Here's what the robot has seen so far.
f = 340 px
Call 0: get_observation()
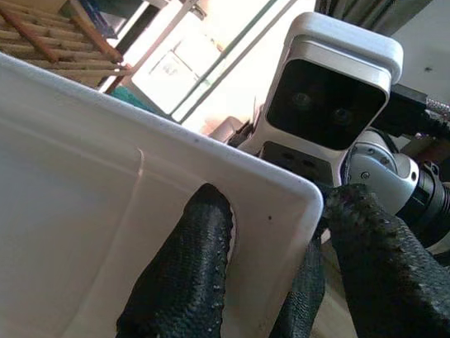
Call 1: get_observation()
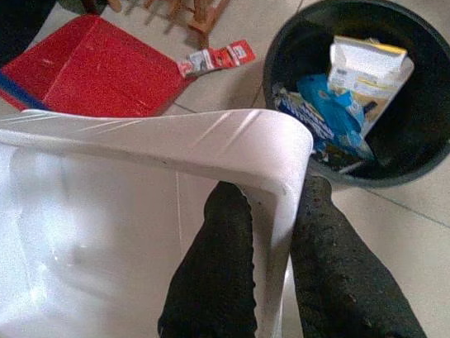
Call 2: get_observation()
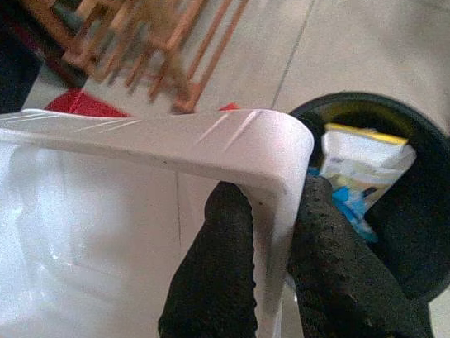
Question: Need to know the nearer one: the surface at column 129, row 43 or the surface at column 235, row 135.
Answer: the surface at column 235, row 135

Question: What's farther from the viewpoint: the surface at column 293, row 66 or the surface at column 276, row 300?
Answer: the surface at column 293, row 66

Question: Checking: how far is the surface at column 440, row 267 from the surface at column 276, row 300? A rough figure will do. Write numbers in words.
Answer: three hundred forty millimetres

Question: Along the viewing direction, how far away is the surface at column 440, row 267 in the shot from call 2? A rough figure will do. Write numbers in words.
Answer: three hundred forty-seven millimetres

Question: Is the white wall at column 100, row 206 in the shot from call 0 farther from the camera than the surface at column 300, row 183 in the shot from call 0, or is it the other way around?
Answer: the white wall at column 100, row 206 in the shot from call 0

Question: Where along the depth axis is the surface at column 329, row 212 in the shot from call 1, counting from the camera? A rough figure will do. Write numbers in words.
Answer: seventy-two millimetres

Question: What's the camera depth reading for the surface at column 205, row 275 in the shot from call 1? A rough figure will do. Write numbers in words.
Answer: sixty-three millimetres

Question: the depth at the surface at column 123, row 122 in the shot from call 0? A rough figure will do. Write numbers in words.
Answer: one hundred millimetres

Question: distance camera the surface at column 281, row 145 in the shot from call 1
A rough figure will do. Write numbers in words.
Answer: eighty-seven millimetres

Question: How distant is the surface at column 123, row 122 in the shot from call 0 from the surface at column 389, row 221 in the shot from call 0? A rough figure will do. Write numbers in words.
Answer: seventy-six millimetres

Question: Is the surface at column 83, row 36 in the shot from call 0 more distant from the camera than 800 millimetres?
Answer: yes

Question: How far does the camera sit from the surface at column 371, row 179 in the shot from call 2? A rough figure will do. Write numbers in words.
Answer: four hundred twenty-three millimetres

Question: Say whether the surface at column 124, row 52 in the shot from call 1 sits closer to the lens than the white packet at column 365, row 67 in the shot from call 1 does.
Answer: no

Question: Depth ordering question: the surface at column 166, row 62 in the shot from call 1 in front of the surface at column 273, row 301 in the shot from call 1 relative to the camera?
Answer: no

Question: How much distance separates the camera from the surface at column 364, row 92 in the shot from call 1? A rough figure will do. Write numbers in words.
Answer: four hundred sixty-nine millimetres

